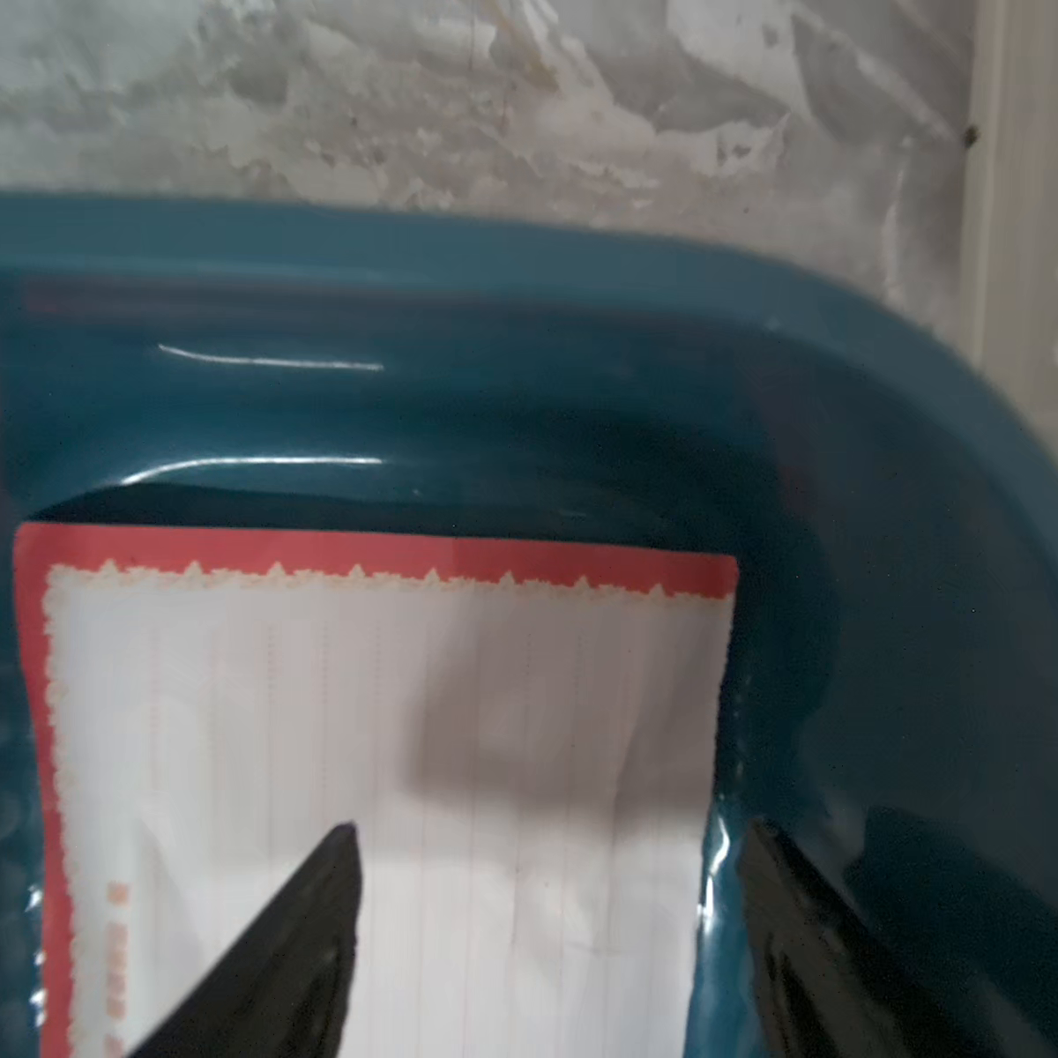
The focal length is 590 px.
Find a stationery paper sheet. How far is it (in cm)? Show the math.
Position in the image: (465, 696)
Endpoints: (42, 790), (710, 790)
Span in the image = 710 − 42 = 668 px
Real span ≈ 12.1 cm
Depth = focal length × real span ÷ span in the image = 590 × 12.1 ÷ 668 = 10.7 cm
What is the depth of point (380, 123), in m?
0.110
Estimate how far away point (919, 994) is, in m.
0.061
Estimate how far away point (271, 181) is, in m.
0.110
